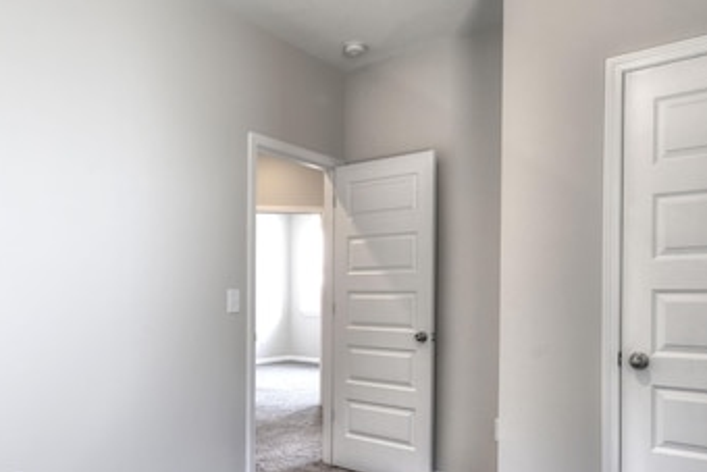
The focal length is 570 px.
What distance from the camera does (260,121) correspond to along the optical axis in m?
3.37

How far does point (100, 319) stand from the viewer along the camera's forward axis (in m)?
2.48

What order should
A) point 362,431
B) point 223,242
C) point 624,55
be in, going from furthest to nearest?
point 362,431 → point 223,242 → point 624,55

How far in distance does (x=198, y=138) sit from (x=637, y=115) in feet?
6.58

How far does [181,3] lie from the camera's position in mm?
2990

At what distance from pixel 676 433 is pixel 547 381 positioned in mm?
485

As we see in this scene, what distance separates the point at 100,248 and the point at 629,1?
2358mm

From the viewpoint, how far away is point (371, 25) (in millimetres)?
3420

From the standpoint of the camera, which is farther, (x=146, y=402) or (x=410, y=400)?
(x=410, y=400)

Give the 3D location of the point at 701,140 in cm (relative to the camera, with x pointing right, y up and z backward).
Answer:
(123, 33, -211)

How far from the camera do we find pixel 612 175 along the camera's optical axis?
2.26 meters

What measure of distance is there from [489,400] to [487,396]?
0.03m

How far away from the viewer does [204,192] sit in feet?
9.86

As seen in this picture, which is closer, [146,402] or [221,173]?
[146,402]

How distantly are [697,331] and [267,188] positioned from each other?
457 centimetres

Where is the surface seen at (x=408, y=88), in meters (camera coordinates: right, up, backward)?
(0.34, 0.90, -3.74)

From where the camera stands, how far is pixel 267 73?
11.3ft

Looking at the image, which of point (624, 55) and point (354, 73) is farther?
point (354, 73)

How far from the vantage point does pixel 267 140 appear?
3.39 m

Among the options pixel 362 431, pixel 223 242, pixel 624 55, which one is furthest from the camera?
pixel 362 431

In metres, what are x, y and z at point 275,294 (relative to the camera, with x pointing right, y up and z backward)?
(-1.34, -1.02, -9.70)

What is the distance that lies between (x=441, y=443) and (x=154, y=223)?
210 centimetres

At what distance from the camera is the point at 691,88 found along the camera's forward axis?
2153 mm
